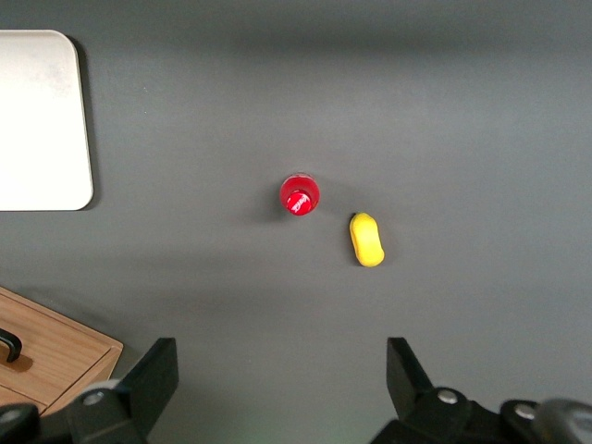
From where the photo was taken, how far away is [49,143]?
55.4 cm

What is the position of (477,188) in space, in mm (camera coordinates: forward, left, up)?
(575, -287, 56)

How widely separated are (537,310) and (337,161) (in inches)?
17.26

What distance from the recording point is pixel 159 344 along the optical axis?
0.133 metres

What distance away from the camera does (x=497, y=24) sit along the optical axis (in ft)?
1.735

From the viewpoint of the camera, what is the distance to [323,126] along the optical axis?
0.554 meters

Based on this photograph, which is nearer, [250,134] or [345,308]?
[250,134]

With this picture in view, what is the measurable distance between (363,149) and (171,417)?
0.587 m

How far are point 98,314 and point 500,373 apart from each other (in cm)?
72.0

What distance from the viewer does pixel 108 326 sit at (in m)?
0.614

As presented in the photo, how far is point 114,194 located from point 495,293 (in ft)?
2.160

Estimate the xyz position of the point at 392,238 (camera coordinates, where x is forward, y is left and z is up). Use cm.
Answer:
(58.9, -15.2, -2.6)

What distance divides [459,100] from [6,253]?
777 mm

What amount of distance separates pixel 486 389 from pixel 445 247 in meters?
0.286

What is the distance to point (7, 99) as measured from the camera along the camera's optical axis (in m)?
0.540

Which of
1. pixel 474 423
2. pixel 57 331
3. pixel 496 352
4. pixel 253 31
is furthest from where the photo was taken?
pixel 496 352

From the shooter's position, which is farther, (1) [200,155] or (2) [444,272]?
(2) [444,272]

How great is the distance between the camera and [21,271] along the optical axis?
59.5 centimetres

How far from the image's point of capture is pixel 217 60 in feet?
1.753

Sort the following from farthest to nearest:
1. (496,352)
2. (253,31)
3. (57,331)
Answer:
1. (496,352)
2. (57,331)
3. (253,31)

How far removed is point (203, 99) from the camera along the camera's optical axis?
0.545 metres

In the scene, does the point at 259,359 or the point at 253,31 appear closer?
the point at 253,31

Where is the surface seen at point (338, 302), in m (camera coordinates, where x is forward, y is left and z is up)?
(0.609, -0.065, -0.138)
